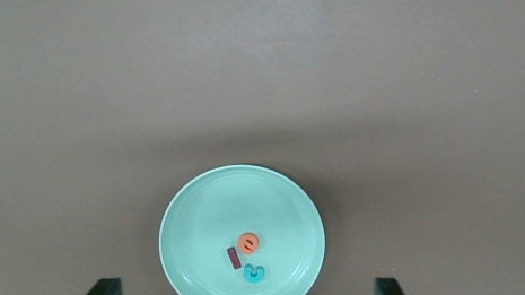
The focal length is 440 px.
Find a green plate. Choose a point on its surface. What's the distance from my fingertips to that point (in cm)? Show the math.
Where the fingertips would meet: at (249, 289), depth ≈ 16.4 cm
Green plate: at (229, 202), depth ≈ 53.6 cm
Ahead = object depth - fingertip depth = 53.6 - 16.4 = 37.2 cm
Right of the fingertips ≈ -4.7 cm
Down from the fingertips ≈ 3.4 cm
Straight-line distance = √(ahead² + right² + down²) = √(37.2² + (-4.7)² + 3.4²) = 37.6 cm
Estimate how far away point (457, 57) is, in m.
0.523
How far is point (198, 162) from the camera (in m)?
0.534
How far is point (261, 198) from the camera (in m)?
0.536
